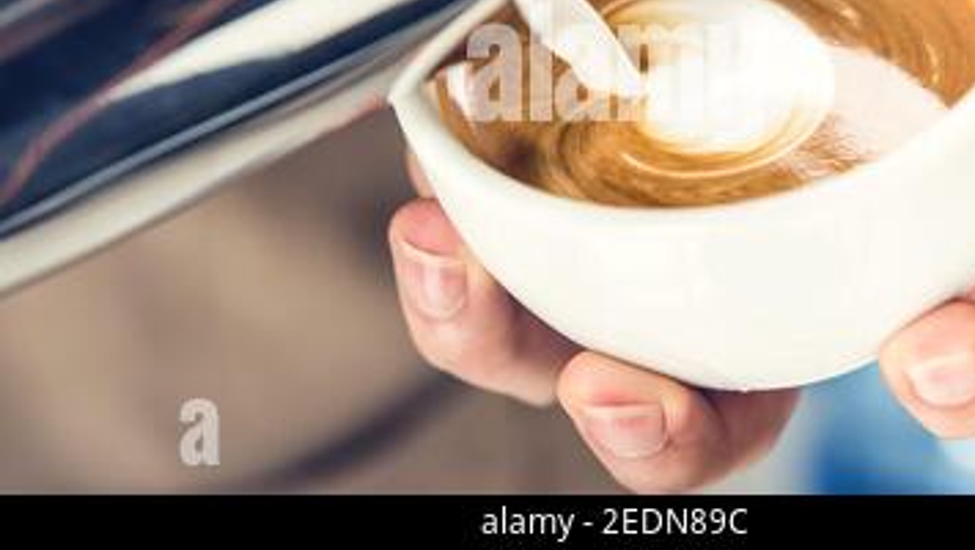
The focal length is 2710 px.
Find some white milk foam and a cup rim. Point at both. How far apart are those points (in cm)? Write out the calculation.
White milk foam: at (726, 70), depth ~ 41.7 cm
Cup rim: at (808, 191), depth ~ 36.5 cm
Gap in the image plane ~ 1.9 cm
Depth gap = 41.7 - 36.5 = 5.2 cm
Total distance = sqrt(gap in the image plane**2 + depth gap**2) = sqrt(1.9**2 + 5.2**2) = 5.5 cm
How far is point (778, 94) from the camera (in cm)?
41.3
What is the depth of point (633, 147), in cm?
40.8
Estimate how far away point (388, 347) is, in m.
0.503
